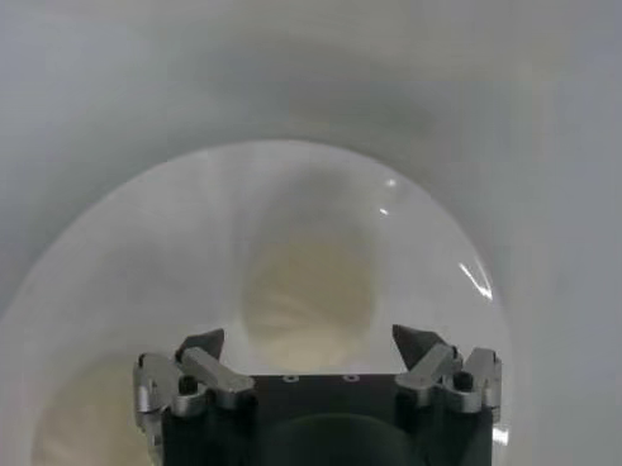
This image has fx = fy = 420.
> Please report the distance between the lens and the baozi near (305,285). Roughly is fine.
25 cm.
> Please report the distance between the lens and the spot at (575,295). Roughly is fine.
32 cm.
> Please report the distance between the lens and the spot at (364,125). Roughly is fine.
27 cm.
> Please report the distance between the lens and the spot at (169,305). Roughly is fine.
23 cm.
